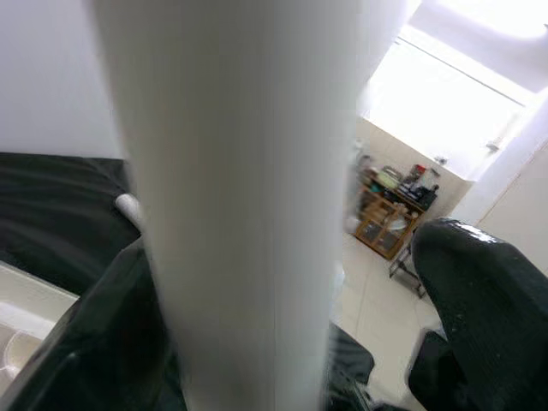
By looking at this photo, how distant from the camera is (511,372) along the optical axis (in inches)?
2.57

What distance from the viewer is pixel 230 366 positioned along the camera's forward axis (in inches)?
2.58

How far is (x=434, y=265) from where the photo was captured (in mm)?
87

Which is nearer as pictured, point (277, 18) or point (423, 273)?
point (277, 18)

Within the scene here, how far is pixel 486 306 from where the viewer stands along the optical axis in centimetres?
7.1

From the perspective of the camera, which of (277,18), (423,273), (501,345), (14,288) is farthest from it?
(14,288)

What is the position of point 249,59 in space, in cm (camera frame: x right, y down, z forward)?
(-0.4, -1.9, 4.6)

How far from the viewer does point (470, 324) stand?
7.5 centimetres

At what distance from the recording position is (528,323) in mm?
62

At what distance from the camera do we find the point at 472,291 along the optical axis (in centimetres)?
7.5

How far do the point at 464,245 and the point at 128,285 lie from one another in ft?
0.231

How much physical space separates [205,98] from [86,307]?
1.67 inches

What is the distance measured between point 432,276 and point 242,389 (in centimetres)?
5.3

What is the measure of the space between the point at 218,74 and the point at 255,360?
49 millimetres

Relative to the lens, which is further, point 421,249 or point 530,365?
point 421,249

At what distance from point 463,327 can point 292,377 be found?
3.9cm

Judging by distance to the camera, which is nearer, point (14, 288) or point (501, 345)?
point (501, 345)

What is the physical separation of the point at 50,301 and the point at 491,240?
1.006 ft

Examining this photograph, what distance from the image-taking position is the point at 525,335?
0.063m

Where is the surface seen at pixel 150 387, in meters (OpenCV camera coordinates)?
(-0.024, 0.035, 0.067)

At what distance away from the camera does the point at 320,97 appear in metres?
0.051

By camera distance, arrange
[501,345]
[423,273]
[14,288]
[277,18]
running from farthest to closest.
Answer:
[14,288], [423,273], [501,345], [277,18]

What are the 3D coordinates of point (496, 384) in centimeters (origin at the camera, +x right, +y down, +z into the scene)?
(4.2, 3.4, 6.8)
